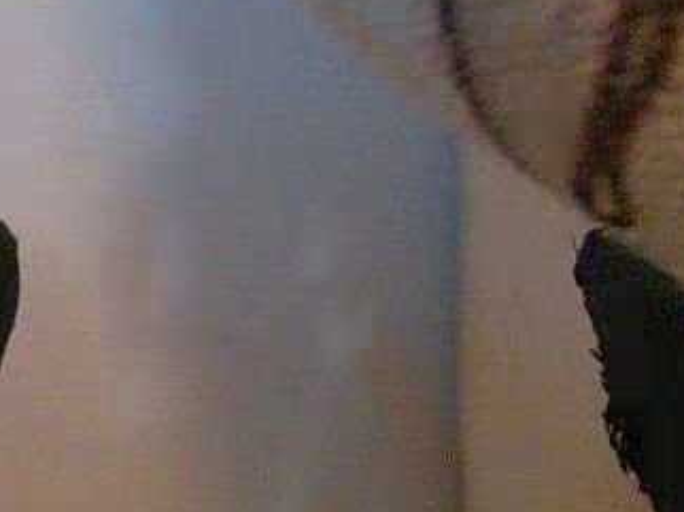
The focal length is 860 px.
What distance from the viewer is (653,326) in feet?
0.300

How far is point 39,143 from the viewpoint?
0.884 feet

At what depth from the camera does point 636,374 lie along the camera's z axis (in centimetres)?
9.3

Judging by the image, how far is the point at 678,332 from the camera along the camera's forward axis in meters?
0.089
